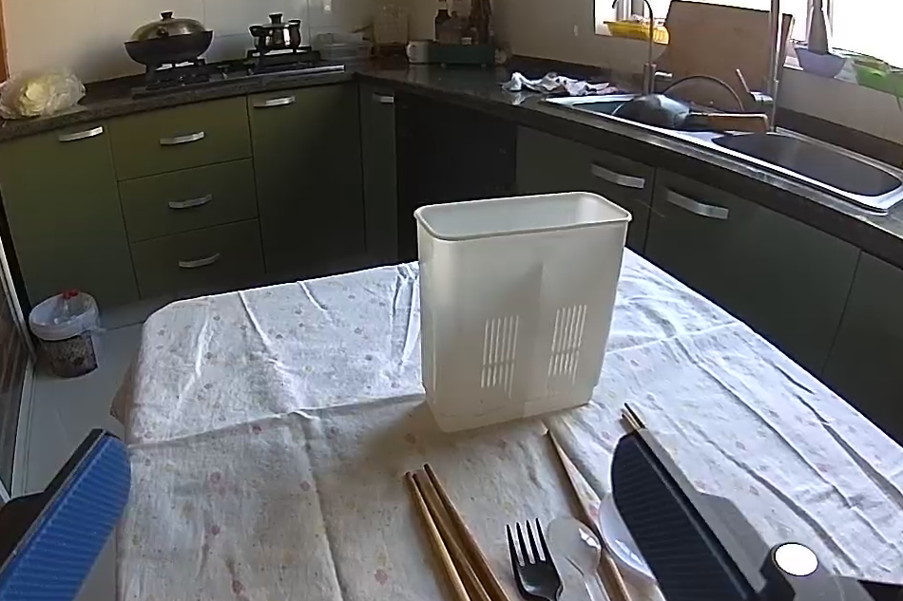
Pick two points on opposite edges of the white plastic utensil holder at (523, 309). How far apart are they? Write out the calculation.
Physical span ≈ 16.8 cm
Edge pixels: (521, 196), (529, 417)
Span in the image = √((529 - 521)² + (417 - 196)²) = 221 px
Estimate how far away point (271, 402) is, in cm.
46.8
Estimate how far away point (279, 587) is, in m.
0.305
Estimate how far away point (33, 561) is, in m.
0.072
